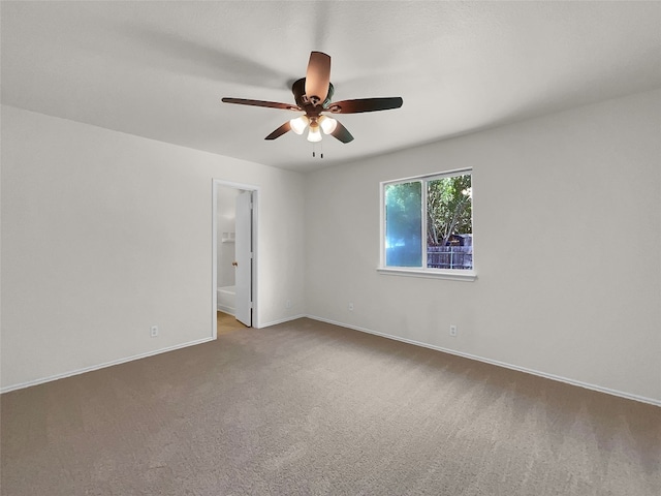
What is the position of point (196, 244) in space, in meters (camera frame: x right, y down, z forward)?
(-1.77, -0.05, 3.96)

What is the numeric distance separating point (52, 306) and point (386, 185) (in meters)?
4.07

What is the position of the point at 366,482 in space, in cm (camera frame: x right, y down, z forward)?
(20, 130, 167)

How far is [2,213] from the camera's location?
2662mm

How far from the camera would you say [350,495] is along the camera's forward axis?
1.58 metres

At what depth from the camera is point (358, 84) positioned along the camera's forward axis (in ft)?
7.61

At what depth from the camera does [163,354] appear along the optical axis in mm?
3566

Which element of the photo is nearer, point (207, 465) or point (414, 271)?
point (207, 465)

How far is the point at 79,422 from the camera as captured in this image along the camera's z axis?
7.30 feet

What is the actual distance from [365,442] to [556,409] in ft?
5.25

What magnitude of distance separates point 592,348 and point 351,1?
3.32m

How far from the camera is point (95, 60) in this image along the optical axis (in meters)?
2.04

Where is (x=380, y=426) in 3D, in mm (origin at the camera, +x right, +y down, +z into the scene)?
(365, 1300, 2182)

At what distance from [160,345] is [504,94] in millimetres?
4453

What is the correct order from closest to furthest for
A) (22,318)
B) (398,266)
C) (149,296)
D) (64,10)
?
(64,10) → (22,318) → (149,296) → (398,266)

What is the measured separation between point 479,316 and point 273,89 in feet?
10.2

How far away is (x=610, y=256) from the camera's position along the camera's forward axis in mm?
2605

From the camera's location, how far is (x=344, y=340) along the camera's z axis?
409 centimetres

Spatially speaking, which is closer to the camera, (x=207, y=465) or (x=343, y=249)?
(x=207, y=465)

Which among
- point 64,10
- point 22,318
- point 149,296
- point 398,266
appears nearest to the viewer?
point 64,10

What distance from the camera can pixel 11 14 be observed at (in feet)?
5.33

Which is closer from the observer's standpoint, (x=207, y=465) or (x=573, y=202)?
(x=207, y=465)

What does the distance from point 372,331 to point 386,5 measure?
3.78m
